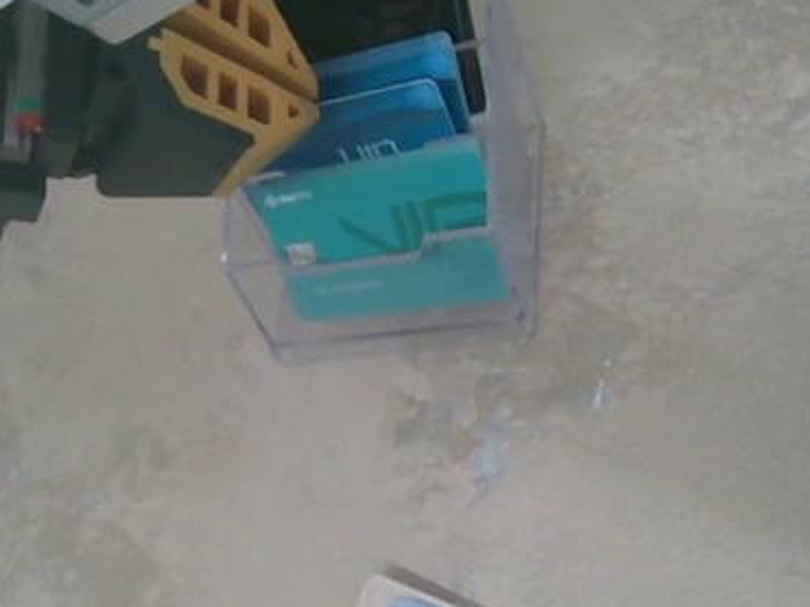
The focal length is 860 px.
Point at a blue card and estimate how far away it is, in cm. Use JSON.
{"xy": [426, 55], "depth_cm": 28.3}
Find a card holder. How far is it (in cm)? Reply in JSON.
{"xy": [418, 256], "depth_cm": 28.9}
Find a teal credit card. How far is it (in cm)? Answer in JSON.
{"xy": [378, 236], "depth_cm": 30.5}
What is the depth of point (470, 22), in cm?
29.2
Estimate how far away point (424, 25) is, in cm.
29.6
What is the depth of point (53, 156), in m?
0.217
